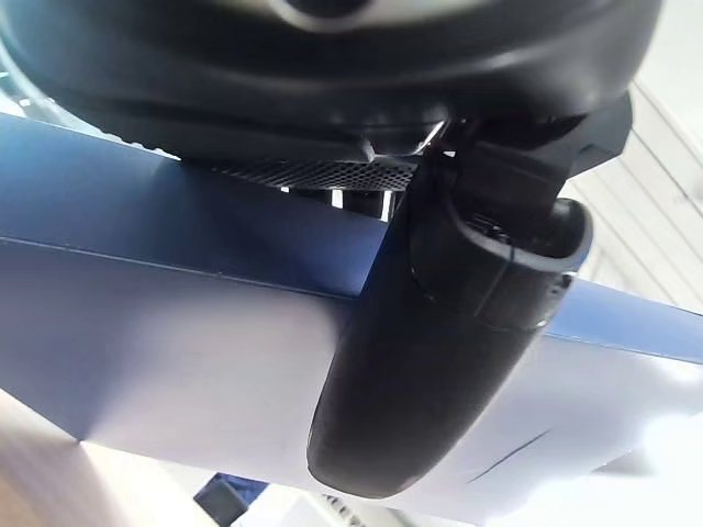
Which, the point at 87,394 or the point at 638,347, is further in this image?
the point at 87,394

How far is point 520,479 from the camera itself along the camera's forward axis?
20.3cm

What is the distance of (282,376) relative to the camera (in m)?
0.109

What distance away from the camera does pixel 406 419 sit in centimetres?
6.3

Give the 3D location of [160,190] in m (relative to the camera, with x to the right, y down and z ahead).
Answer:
(-0.054, -0.024, 0.088)

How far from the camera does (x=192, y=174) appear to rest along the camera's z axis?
0.093 m

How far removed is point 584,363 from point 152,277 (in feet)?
0.445

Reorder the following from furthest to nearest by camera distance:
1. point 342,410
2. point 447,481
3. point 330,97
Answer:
point 447,481 → point 342,410 → point 330,97

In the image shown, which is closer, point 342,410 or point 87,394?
point 342,410

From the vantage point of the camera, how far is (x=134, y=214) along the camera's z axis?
3.18 inches

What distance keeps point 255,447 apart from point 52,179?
13.6 cm

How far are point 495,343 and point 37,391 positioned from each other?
6.86 inches

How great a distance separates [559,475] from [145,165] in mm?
261

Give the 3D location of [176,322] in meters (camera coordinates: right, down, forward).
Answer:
(-0.052, 0.011, 0.091)

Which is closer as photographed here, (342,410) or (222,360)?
(342,410)

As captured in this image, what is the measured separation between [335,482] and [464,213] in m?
0.064

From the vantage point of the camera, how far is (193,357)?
4.13 inches

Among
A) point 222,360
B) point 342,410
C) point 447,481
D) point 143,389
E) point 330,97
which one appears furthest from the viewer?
point 447,481

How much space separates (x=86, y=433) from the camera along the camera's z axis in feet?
0.576

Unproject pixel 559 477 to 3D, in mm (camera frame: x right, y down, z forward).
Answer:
(121, 122, 204)

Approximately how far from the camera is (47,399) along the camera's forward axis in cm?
13.7

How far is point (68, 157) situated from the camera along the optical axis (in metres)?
0.090

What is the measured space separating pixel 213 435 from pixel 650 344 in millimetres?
186
